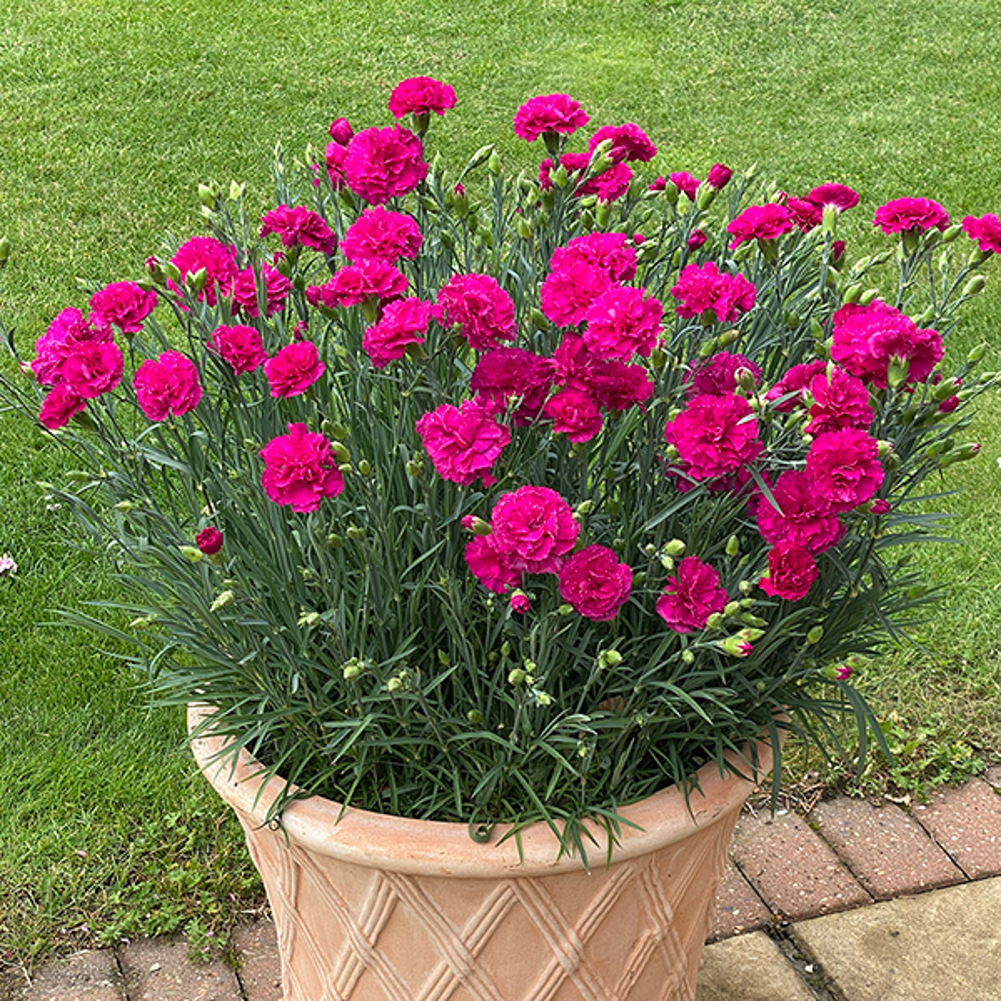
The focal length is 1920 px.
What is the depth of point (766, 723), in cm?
135.3
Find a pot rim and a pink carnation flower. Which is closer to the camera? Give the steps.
Pot rim: at (454, 838), depth ≈ 126.0 cm
Pink carnation flower: at (883, 344), depth ≈ 112.5 cm
Depths: 112.5 < 126.0
Closer: pink carnation flower
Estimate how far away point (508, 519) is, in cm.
109.8
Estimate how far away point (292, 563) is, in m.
1.28
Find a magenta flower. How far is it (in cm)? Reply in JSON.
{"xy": [714, 436], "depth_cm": 112.8}
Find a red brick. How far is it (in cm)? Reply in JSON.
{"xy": [885, 848], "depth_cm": 174.0}
